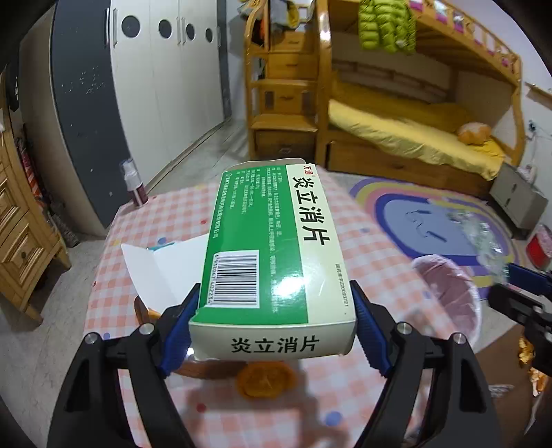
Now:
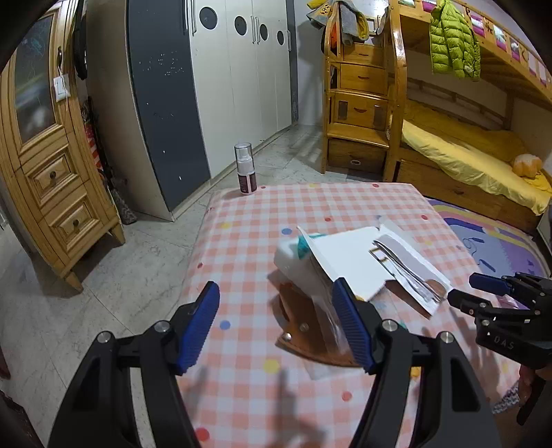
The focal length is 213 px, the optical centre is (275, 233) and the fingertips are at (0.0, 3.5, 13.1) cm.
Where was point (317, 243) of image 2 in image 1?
[156, 255]
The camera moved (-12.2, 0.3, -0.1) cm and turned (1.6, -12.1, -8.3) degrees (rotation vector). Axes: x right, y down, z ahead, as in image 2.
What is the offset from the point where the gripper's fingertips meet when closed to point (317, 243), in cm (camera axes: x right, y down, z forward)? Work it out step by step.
Same point in image 1: (156, 255)
Lens distortion: too large to triangulate
Depth: about 21.6 cm
Right of the camera = (x - centre x) * depth / focal length = (317 - 275) * 21.6 / 213 = 4.3 cm
Down from the camera = (y - centre y) * depth / focal length = (243 - 233) * 21.6 / 213 = 1.0 cm
From the fingertips = (right, down, depth) - fingertips = (4.3, 1.0, 21.6) - (0.0, 3.5, 13.1) = (4.3, -2.5, 8.5) cm
Would closing now pinch that exact spot? no
